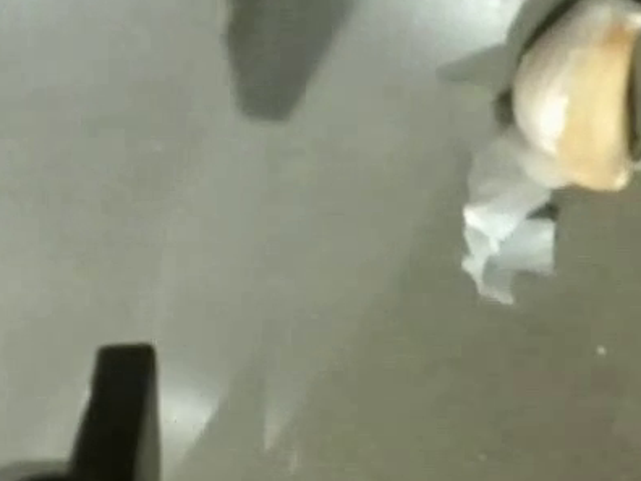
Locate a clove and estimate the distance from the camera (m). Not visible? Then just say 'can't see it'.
x=585, y=93, 0.181 m

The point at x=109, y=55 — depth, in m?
0.190 m

